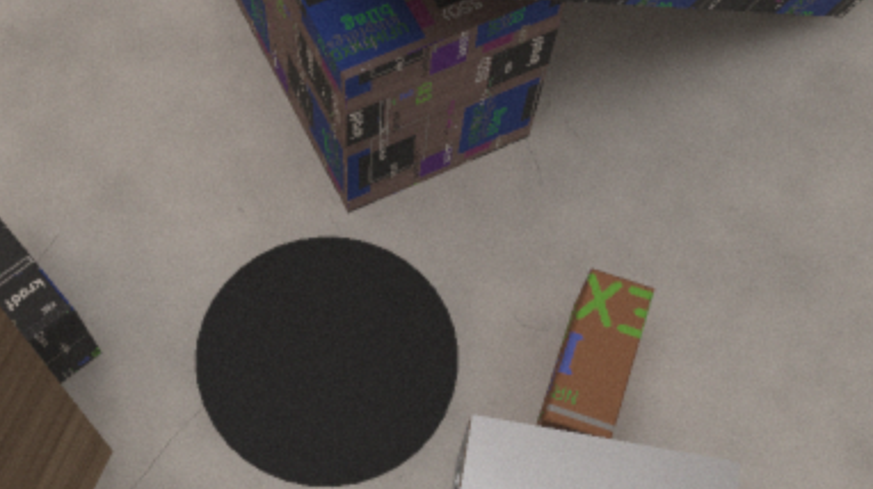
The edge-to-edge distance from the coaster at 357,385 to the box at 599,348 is 28 mm.
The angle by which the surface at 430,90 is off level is 90°.
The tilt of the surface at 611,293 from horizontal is 0°.
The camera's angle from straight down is 26°.
